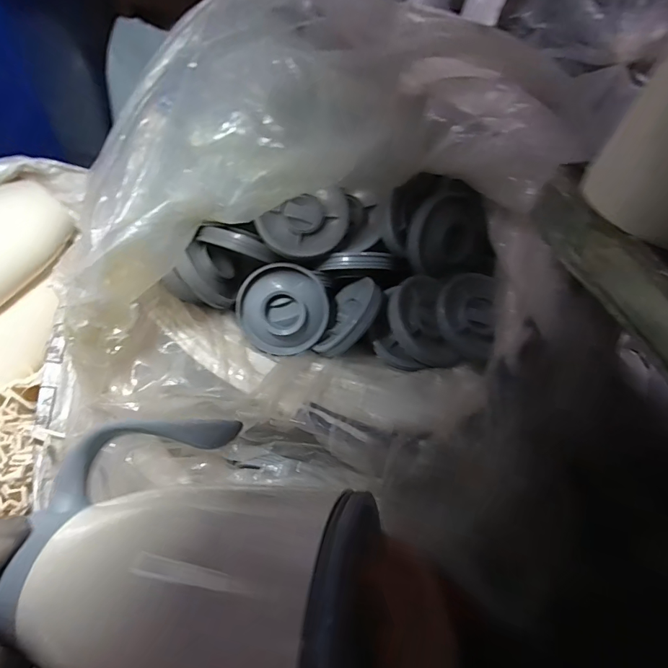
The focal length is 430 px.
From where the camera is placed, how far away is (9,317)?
0.655m

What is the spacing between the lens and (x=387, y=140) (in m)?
0.546

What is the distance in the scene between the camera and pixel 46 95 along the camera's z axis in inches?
32.29

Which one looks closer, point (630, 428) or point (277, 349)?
point (630, 428)

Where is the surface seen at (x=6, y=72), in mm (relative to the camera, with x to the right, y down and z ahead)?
(-522, -416, 682)

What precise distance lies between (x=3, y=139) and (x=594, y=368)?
94.7 centimetres

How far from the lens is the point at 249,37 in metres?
0.490

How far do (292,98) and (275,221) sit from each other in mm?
176

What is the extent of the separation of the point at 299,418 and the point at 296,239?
10.25 inches

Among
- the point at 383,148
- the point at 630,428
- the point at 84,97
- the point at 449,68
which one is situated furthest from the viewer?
the point at 84,97

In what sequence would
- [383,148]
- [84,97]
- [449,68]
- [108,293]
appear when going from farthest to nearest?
1. [84,97]
2. [449,68]
3. [383,148]
4. [108,293]

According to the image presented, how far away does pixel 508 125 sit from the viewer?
513 mm

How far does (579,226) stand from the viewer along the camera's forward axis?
1.324ft

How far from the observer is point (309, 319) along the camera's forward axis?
66.6 centimetres

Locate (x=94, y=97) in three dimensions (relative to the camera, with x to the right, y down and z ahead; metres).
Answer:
(-0.560, -0.553, 1.003)

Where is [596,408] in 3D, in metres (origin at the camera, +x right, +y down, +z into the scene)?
(0.281, 0.080, 0.459)

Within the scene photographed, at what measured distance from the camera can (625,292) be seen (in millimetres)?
367

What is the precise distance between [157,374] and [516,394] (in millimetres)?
456

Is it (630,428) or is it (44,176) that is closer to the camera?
(630,428)

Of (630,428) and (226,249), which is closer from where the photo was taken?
(630,428)

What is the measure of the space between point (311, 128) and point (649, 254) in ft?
1.245

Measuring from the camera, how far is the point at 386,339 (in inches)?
26.43

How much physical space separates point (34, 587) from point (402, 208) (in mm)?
600
